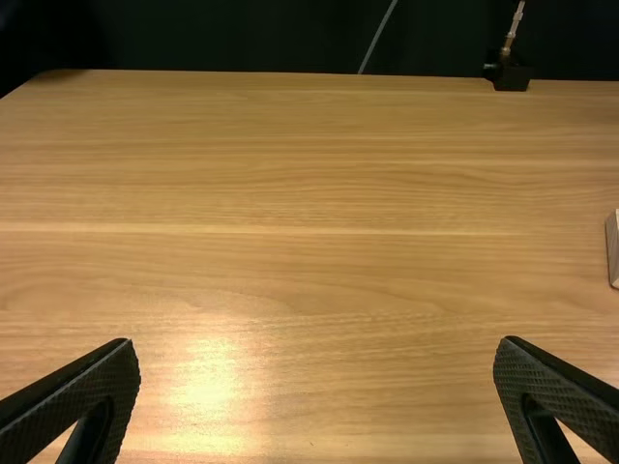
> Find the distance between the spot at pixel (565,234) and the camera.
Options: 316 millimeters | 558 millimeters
316 millimeters
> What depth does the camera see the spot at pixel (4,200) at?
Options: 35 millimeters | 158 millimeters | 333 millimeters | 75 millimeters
333 millimeters
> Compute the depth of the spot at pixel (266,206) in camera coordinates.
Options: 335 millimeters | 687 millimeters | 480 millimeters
335 millimeters
